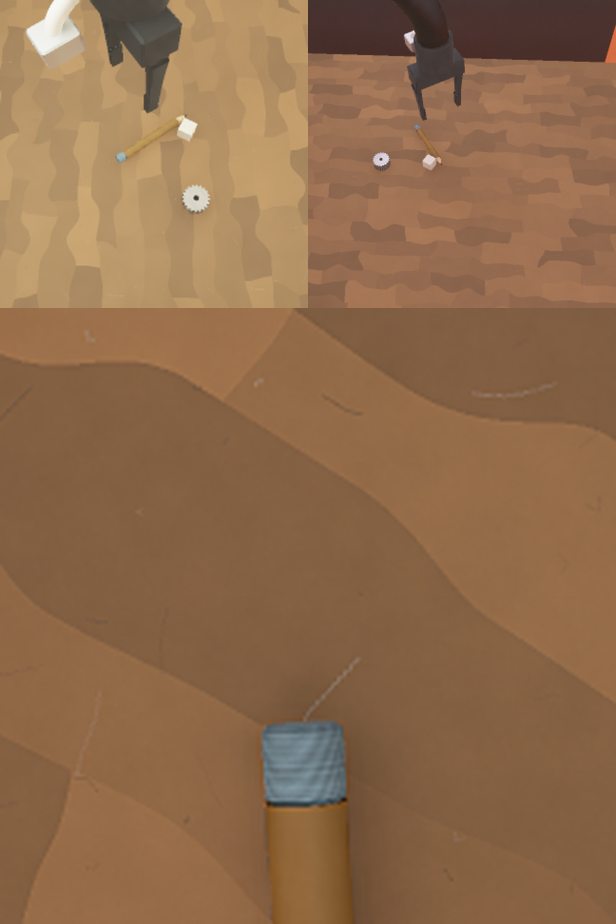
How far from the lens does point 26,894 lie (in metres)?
0.235

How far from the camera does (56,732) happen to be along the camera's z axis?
0.234 m

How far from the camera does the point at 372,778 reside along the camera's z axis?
227mm

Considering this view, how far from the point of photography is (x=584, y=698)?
8.76 inches

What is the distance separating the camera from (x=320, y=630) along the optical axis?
228mm
